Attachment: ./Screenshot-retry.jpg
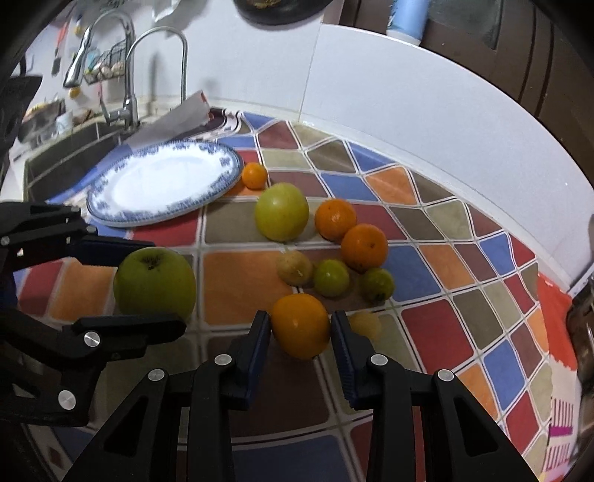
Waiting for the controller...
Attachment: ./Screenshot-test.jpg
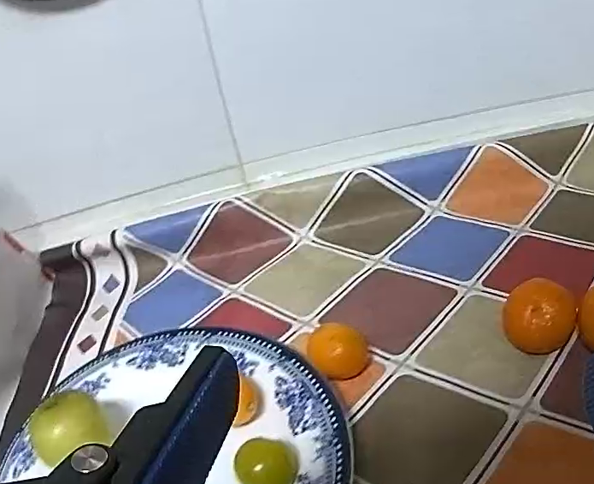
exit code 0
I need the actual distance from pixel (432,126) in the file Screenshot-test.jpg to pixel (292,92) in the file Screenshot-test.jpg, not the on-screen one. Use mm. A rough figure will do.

123 mm

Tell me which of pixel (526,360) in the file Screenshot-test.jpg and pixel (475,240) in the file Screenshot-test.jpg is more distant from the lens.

pixel (475,240) in the file Screenshot-test.jpg

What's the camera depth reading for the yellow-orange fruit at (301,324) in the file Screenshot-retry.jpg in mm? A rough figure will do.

113 mm

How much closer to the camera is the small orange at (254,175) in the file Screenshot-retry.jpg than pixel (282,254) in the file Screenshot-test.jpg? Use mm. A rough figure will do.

175 mm

